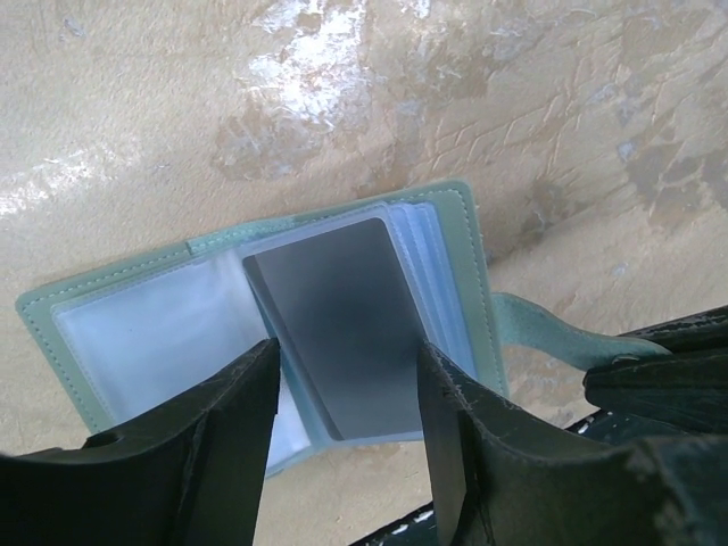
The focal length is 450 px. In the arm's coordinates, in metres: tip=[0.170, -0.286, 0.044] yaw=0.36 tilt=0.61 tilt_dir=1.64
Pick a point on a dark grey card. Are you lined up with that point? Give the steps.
Dark grey card: pixel (341, 330)
Spot straight below the gripper: (343, 340)
Offset right in the picture ≈ 0.000 m
Offset up in the picture ≈ 0.004 m
Picture right, in the arm's axes = (cos(yaw), sin(yaw)) = (cos(0.36), sin(0.36)) = (0.936, 0.352)
Picture up, in the arm's axes = (-sin(yaw), cos(yaw)) = (-0.352, 0.936)
Move = offset right × picture right + offset up × picture up = 0.000 × (0.936, 0.352) + 0.004 × (-0.352, 0.936) = (-0.001, 0.004) m
New position = tip + move = (0.170, -0.286) + (-0.001, 0.004) = (0.169, -0.282) m
Length of the move = √((-0.001)² + 0.004²) = 0.004 m
Lined up (within 0.02 m)? 0.004 < 0.02, so yes
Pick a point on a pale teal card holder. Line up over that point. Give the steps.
Pale teal card holder: pixel (137, 330)
Spot straight below the gripper: (343, 340)
Offset right in the picture ≈ -0.071 m
Offset up in the picture ≈ 0.003 m
Picture right, in the arm's axes = (cos(yaw), sin(yaw)) = (cos(0.36), sin(0.36)) = (0.936, 0.352)
Picture up, in the arm's axes = (-sin(yaw), cos(yaw)) = (-0.352, 0.936)
Move = offset right × picture right + offset up × picture up = -0.071 × (0.936, 0.352) + 0.003 × (-0.352, 0.936) = (-0.068, -0.022) m
New position = tip + move = (0.170, -0.286) + (-0.068, -0.022) = (0.102, -0.308) m
Length of the move = √((-0.068)² + (-0.022)²) = 0.071 m
Lined up before moving (within 0.02 m)? 0.071 ≥ 0.02, so no
